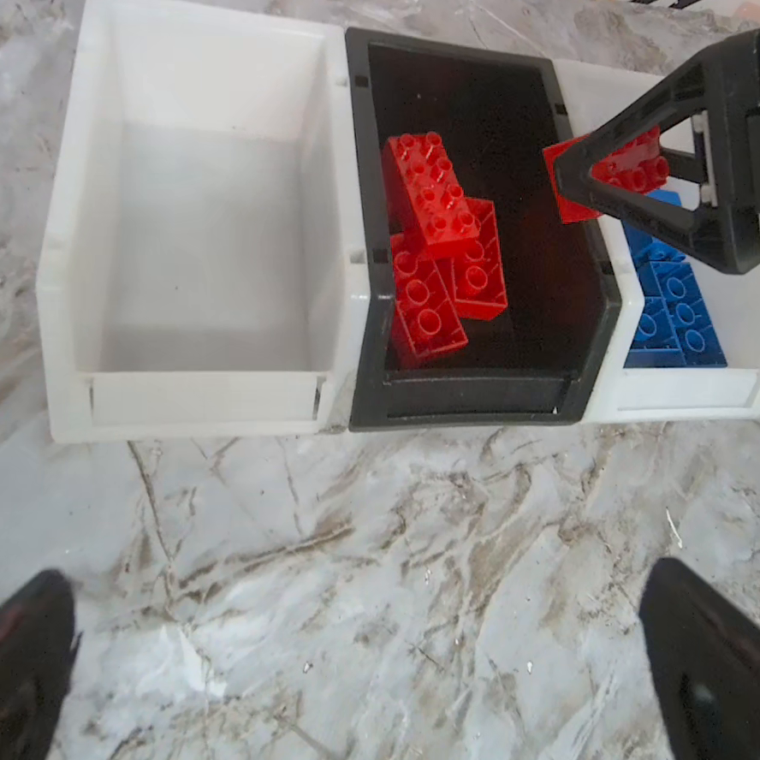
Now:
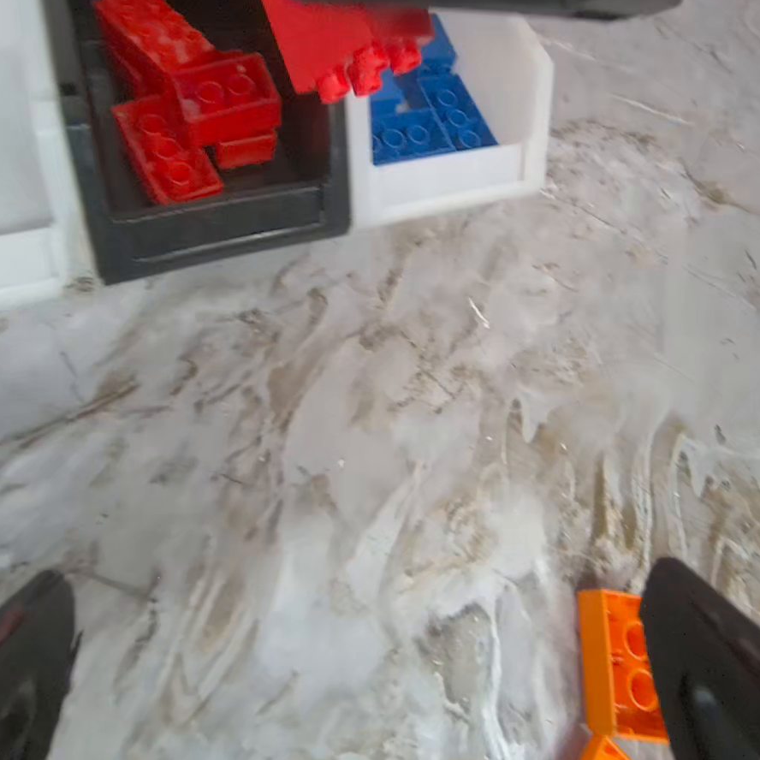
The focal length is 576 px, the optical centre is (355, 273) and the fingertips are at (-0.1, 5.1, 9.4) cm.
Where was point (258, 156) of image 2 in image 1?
[494, 310]
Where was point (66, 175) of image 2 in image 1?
[358, 338]
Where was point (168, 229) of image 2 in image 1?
[422, 394]
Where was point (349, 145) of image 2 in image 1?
[607, 352]
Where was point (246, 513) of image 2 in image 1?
[438, 698]
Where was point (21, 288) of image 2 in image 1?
[283, 424]
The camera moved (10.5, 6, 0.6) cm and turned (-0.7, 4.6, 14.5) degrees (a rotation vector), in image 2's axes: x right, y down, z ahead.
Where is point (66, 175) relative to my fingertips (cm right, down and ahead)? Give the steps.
In image 1: (358, 338)
Lens distortion: small
With the camera's turn undone = (358, 338) rotated by (0.7, -4.6, -14.5) degrees = (328, 334)
Parallax in x = 328 - 66 = 262 px
Pixels from centre = 328 - 355 = -27 px
Depth = (focal length * move right - pixels from centre * move ahead) / parallax = (576 * 10.5 - (-27) * 0.6) / 262 = (6048 - (-16.2)) / 262 = 6064.2 / 262 = 23.1 cm
Right of the camera: about -11.6 cm
Down from the camera: about -3.7 cm
From the fingertips = (right, down, depth) - fingertips = (-11.6, -3.7, 23.1) - (-0.1, 5.1, 9.4) = (-11.5, -8.8, 13.7) cm
If I closed now, would that point be between the fingertips? no
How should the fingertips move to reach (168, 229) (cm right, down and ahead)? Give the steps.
In image 1: (422, 394)
Lens distortion: small
With the camera's turn undone = (422, 394) rotated by (0.7, -4.6, -14.5) degrees = (403, 371)
Parallax in x = 403 - 168 = 235 px
Pixels from centre = 403 - 355 = 48 px
Depth = (focal length * move right - pixels from centre * move ahead) / parallax = (576 * 10.5 - 48 * 0.6) / 235 = (6048 - 28.8) / 235 = 6019.2 / 235 = 25.6 cm
Right of the camera: about -8.3 cm
Down from the camera: about -1.8 cm
From the fingertips = (right, down, depth) - fingertips = (-8.3, -1.8, 25.6) - (-0.1, 5.1, 9.4) = (-8.2, -6.9, 16.2) cm
If I closed now, would that point be between the fingertips? no
